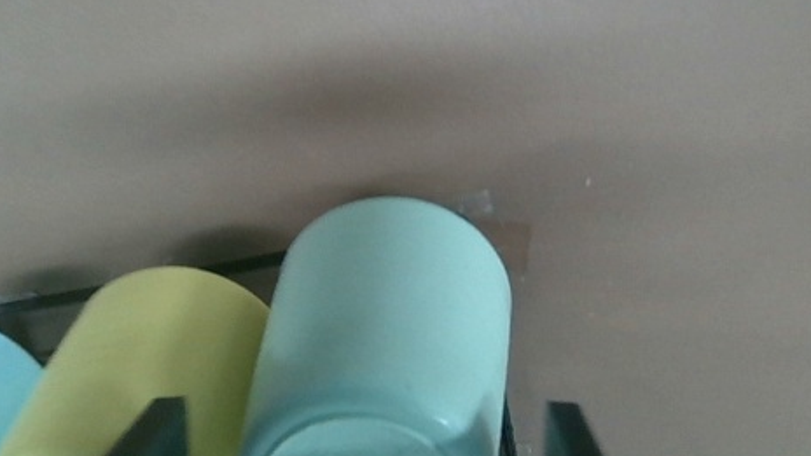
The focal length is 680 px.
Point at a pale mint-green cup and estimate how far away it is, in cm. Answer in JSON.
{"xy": [380, 380], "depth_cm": 15.3}
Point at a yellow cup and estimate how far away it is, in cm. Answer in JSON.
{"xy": [165, 331], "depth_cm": 18.6}
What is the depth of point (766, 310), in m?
0.307
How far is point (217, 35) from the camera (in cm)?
27.7
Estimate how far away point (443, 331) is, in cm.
17.0
